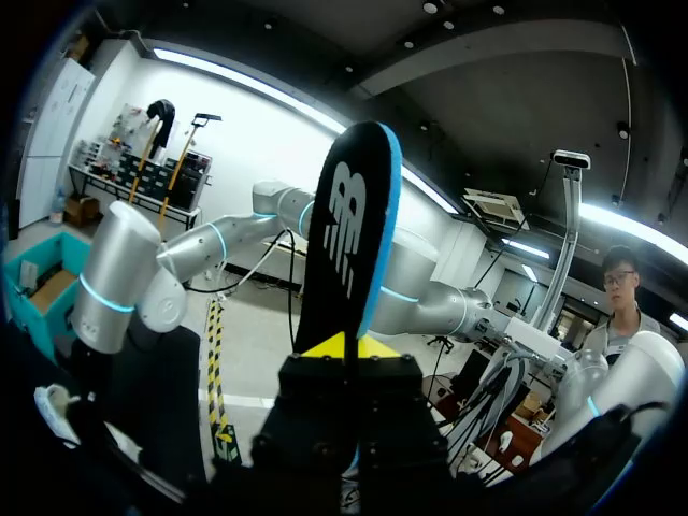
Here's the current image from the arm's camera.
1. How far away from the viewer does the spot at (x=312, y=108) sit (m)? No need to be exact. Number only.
2.4
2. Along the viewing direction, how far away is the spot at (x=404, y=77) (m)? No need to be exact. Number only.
1.9
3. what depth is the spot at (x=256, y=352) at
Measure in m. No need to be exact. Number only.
1.7
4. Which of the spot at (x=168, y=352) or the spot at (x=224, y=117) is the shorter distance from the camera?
spot at (x=168, y=352)
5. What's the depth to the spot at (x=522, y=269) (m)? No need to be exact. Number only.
5.4
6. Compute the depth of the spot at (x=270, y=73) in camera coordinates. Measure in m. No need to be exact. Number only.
2.1
